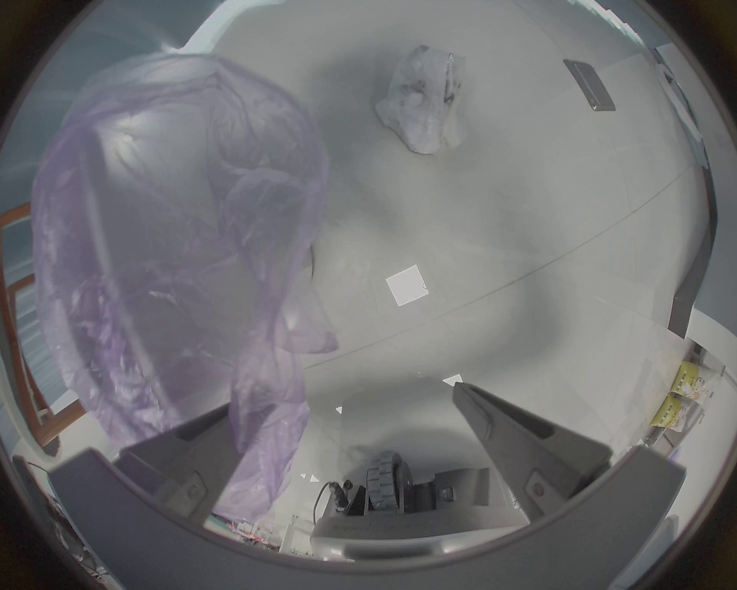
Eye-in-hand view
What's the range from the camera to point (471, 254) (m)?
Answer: The camera is 0.254 meters from point (471, 254).
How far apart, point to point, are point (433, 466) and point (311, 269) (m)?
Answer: Roughly 0.593 meters in a straight line.
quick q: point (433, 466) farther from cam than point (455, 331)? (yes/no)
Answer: Yes
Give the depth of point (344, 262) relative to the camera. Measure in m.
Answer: Maybe 0.272 meters.
